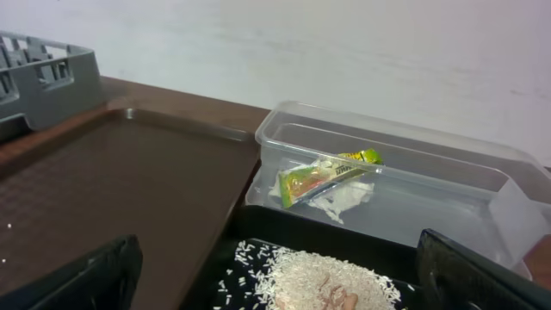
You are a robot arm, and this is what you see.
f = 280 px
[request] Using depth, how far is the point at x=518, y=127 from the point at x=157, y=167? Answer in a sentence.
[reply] It comes to 63.5cm.
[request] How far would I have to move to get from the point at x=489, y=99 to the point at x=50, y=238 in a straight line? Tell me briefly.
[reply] 68.4cm or so.
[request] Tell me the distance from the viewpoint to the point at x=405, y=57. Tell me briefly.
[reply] Somewhere near 50.7cm.
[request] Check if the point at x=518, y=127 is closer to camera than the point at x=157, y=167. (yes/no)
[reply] No
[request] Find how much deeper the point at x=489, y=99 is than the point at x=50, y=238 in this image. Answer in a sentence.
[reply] The gap is 23.1cm.
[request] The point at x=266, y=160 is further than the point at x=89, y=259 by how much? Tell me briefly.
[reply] Roughly 25.8cm.
